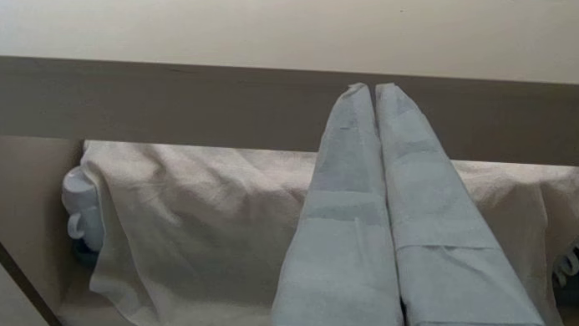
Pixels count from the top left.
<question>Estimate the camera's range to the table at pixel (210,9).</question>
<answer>49.5cm</answer>
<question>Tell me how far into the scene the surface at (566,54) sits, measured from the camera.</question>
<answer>43.1cm</answer>
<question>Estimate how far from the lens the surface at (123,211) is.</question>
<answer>79.8cm</answer>
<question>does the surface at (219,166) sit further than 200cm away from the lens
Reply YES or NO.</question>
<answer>NO</answer>
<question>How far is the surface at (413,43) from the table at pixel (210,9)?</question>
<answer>18.6cm</answer>
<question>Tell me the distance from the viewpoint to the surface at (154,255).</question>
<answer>82.9cm</answer>
